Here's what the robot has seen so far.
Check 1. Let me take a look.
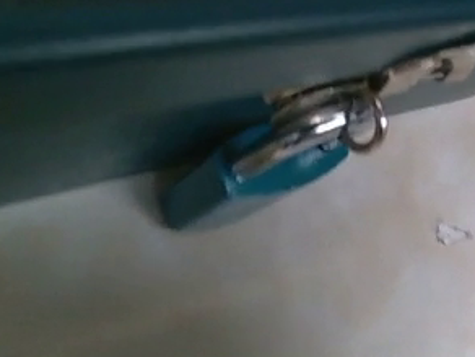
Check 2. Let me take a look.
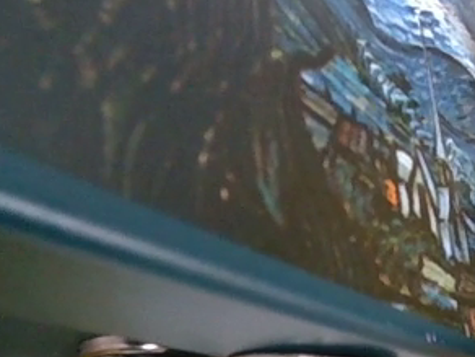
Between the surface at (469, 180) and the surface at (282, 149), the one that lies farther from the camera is the surface at (469, 180).
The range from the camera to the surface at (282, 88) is 0.053 meters.
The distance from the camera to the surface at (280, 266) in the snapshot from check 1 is 0.124 meters.
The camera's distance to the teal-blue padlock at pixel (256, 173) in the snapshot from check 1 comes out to 0.091 meters.
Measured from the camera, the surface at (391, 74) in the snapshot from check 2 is 0.072 meters away.
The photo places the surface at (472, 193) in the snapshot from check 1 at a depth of 0.152 meters.
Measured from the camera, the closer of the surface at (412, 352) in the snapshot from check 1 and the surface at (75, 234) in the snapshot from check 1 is the surface at (75, 234) in the snapshot from check 1.
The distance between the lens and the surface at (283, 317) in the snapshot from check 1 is 0.122 meters.
